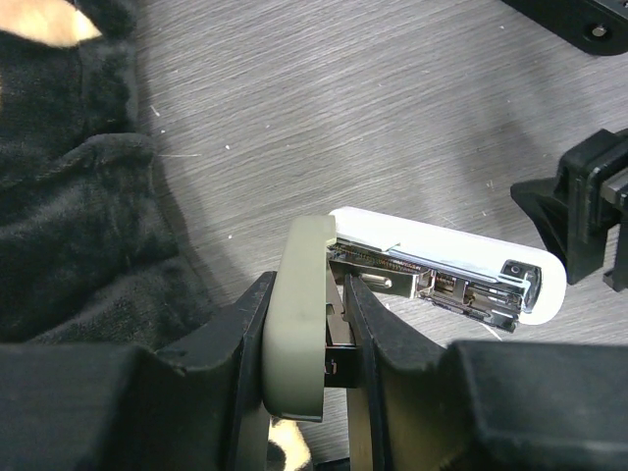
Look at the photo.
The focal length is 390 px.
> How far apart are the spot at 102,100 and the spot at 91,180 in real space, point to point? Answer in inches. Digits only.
2.2
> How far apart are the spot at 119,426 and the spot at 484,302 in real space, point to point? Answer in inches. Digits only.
5.2
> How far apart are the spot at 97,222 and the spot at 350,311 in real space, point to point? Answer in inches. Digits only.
7.8
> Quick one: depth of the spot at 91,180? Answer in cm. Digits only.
24.2
